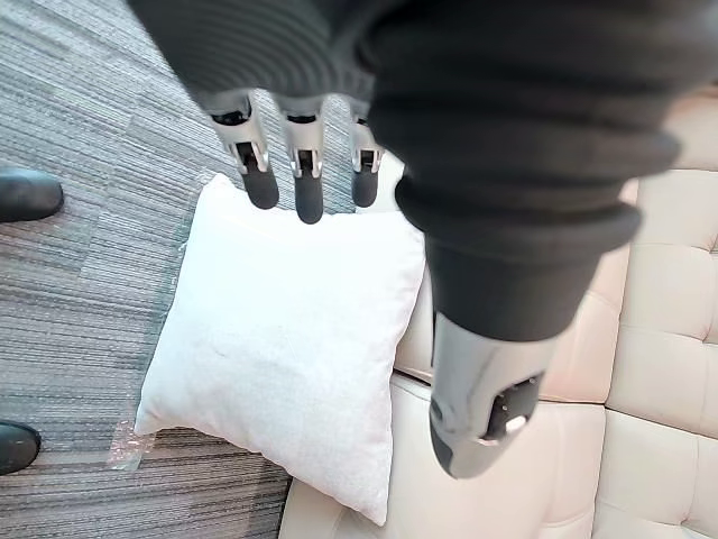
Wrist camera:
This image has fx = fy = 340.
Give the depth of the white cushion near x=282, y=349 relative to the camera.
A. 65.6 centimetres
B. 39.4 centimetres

B

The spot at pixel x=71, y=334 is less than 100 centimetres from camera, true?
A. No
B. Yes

B

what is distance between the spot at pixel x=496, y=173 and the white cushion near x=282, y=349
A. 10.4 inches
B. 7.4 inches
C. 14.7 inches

C

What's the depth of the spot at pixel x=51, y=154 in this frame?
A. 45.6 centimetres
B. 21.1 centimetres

A

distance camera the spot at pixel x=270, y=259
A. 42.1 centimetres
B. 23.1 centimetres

A

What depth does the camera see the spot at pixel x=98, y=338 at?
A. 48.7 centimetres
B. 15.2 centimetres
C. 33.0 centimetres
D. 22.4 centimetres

A

